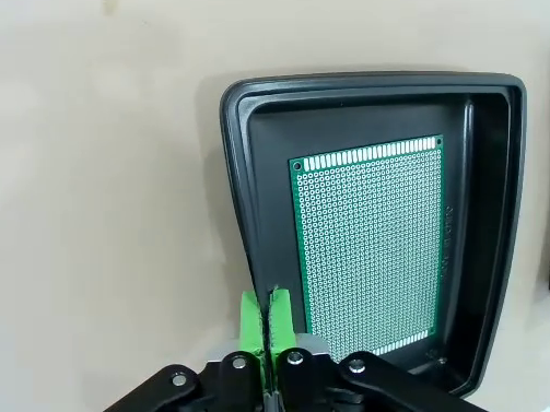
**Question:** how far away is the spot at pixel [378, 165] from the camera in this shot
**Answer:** 165 mm, roughly.

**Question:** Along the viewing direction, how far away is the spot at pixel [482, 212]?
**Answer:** Its depth is about 178 mm.

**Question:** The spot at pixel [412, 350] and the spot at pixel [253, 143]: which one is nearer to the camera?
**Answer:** Should be the spot at pixel [253, 143].

